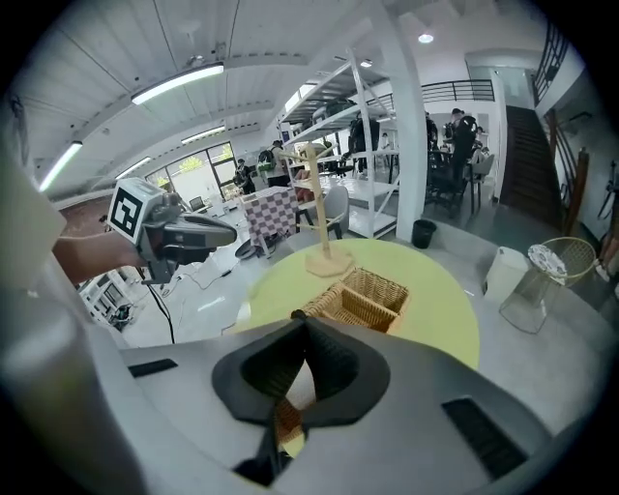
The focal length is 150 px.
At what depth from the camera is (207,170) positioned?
4334mm

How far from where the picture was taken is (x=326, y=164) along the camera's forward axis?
326.0cm

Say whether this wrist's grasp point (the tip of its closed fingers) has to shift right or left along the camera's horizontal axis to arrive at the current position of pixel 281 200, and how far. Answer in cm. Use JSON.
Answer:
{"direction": "left", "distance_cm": 30.1}

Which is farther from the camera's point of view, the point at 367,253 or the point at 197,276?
the point at 197,276

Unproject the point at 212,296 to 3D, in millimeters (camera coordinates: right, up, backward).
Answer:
(-1101, -596, -1458)

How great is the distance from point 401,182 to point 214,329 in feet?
7.802

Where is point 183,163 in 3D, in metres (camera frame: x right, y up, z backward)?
(-4.352, 2.829, -3.780)

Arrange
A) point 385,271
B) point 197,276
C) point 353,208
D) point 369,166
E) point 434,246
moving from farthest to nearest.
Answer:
1. point 353,208
2. point 197,276
3. point 434,246
4. point 369,166
5. point 385,271

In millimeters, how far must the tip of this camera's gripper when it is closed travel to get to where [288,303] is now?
286

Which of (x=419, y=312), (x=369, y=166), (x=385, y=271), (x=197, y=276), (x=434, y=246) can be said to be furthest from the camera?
(x=197, y=276)

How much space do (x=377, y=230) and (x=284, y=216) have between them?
113.2 centimetres

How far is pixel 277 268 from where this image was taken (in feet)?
1.667

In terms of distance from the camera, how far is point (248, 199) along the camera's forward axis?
1616 millimetres

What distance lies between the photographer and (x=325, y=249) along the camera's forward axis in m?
0.462

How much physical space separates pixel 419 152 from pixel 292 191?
55.89 inches

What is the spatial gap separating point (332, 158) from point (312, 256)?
1.497m

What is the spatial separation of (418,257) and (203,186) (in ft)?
20.384

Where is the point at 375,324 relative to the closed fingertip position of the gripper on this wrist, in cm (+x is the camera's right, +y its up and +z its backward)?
(13.2, -9.4, -12.9)

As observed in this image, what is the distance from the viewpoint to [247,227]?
3.186m

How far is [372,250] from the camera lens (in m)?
0.483

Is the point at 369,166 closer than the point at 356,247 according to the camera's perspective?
No

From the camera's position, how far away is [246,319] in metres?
0.342

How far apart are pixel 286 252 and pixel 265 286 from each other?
61.20 inches

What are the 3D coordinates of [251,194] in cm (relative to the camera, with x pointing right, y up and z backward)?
(-70.8, 63.3, -173.1)

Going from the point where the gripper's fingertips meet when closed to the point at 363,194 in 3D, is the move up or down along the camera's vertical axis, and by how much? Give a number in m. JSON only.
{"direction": "up", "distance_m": 0.582}

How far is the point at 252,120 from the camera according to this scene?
3.715 meters
